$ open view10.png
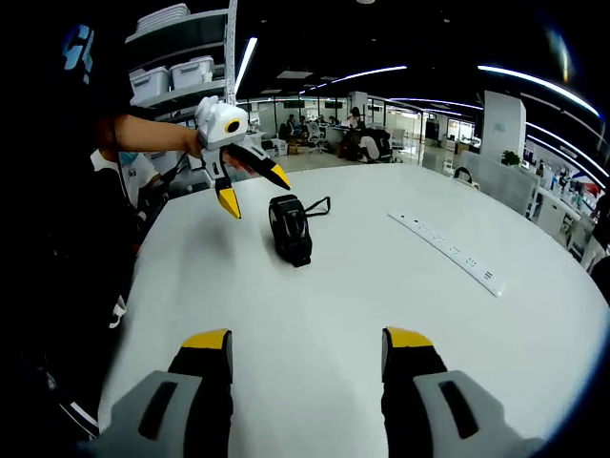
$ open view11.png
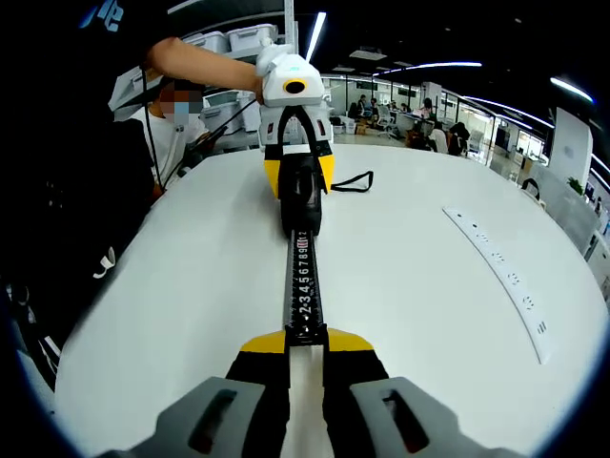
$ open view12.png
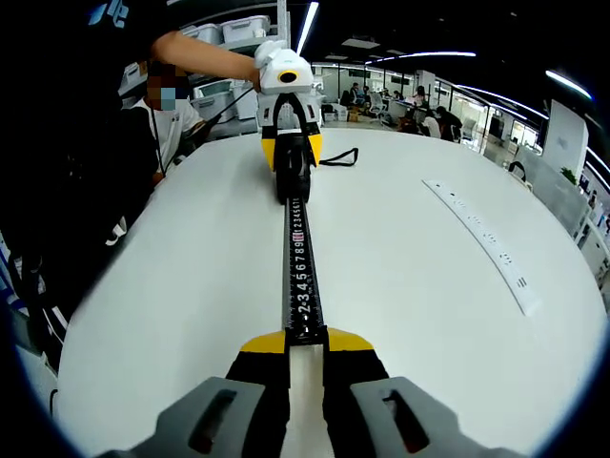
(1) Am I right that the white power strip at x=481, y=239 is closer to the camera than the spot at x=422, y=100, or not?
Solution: yes
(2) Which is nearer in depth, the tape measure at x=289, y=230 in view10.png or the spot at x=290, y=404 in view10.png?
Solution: spot at x=290, y=404 in view10.png
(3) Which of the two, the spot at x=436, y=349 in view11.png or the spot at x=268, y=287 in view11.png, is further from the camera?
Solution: spot at x=268, y=287 in view11.png
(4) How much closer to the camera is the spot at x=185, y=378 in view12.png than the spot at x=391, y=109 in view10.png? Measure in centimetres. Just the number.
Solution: 485.0
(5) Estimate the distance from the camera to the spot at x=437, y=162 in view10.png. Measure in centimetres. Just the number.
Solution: 411.5
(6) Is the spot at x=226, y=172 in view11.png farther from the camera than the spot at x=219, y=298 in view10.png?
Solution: yes
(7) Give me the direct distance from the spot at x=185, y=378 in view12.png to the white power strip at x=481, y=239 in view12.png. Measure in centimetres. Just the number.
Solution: 36.1
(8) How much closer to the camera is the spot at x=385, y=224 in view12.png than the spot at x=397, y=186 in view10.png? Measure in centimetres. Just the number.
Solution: 37.7
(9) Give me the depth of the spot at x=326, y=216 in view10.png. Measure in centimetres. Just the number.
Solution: 42.6
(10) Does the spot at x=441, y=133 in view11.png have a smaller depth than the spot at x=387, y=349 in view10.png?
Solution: no
